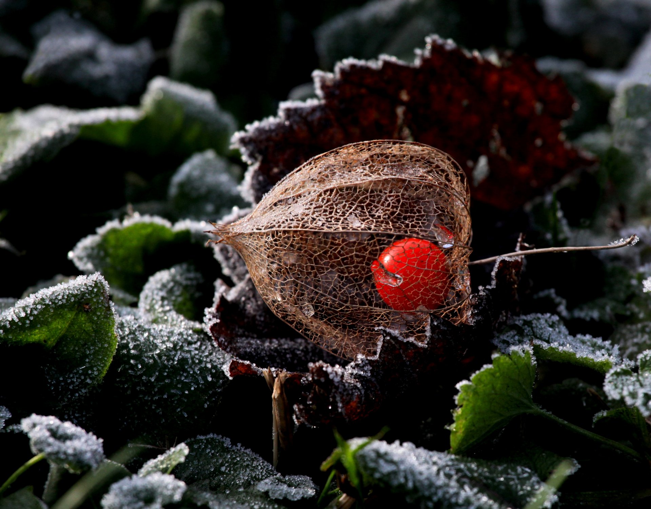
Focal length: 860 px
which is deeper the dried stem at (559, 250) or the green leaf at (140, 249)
green leaf
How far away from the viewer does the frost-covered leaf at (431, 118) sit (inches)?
7.0
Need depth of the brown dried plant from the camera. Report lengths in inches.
5.7
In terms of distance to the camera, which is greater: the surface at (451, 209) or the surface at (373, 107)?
surface at (373, 107)
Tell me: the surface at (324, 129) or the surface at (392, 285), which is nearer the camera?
surface at (392, 285)
